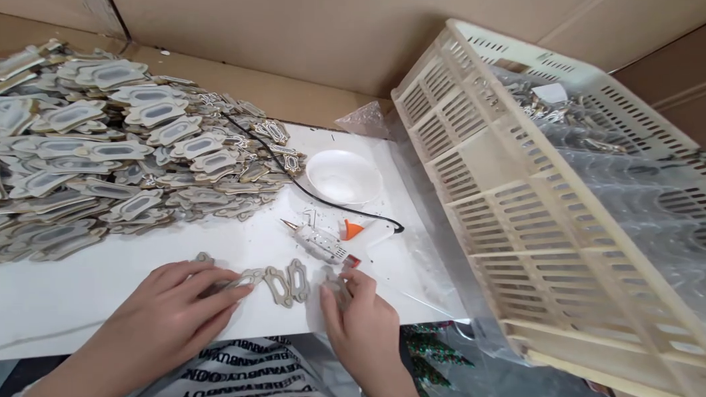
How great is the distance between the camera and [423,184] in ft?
1.416

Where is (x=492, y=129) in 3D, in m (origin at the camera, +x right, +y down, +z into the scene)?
(0.154, -0.105, 0.285)

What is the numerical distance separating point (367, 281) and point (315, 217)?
0.132 meters

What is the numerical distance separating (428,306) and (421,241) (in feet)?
0.379

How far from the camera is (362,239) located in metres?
0.284

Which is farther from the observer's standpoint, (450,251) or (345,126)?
(345,126)

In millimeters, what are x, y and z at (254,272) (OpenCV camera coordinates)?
(-112, 113, 218)

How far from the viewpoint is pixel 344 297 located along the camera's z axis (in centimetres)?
22.3

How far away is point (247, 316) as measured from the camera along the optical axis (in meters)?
0.196

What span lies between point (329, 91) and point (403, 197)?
344 millimetres

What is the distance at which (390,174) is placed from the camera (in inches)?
16.14

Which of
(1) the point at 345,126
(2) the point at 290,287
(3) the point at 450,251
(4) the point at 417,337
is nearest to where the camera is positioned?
(2) the point at 290,287

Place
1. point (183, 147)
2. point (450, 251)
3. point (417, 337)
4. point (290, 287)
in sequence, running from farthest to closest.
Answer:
point (417, 337) → point (450, 251) → point (290, 287) → point (183, 147)

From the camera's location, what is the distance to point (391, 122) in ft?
1.540

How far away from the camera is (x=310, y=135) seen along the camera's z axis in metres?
0.379

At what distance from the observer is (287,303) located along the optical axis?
8.40 inches

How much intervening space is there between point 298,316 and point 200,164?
24.2cm

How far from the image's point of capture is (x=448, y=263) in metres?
0.358

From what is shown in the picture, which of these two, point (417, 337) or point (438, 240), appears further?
point (417, 337)

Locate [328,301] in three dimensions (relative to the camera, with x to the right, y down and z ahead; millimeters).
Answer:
(-25, 142, 209)

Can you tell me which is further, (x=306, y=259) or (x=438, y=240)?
(x=438, y=240)

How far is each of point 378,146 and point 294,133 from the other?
167mm

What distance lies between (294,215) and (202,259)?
131mm
